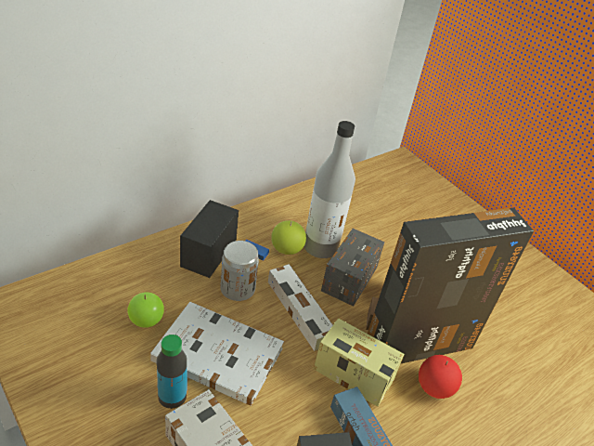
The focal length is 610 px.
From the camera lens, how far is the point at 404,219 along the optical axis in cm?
139.1

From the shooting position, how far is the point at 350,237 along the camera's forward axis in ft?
3.960

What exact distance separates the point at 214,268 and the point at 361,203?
40.7cm

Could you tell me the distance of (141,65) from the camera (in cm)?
115.9

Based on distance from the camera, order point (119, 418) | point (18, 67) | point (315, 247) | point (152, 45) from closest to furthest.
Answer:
point (119, 418)
point (18, 67)
point (152, 45)
point (315, 247)

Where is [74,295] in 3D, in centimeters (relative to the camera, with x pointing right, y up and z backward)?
(-40.5, -13.1, -111.0)

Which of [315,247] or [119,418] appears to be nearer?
[119,418]

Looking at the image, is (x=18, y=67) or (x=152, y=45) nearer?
(x=18, y=67)

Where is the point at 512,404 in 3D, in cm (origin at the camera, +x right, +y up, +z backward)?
(37.3, -31.4, -105.3)

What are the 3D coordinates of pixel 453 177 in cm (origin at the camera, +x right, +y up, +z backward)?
(38.8, 11.2, -151.1)

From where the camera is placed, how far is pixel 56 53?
3.428ft

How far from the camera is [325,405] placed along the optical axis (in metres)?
1.005

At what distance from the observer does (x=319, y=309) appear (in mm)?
1112

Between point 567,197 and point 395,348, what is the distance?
20.74 inches

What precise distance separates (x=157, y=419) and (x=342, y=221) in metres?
0.508

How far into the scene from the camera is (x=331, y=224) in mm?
1201

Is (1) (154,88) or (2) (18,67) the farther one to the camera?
(1) (154,88)

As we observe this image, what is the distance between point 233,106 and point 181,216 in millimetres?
305

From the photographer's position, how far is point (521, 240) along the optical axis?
0.943 metres

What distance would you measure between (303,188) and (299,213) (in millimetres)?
93

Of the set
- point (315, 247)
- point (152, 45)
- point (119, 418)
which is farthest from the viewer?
point (315, 247)

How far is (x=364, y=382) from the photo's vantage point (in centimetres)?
99.9

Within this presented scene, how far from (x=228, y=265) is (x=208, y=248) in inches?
2.45
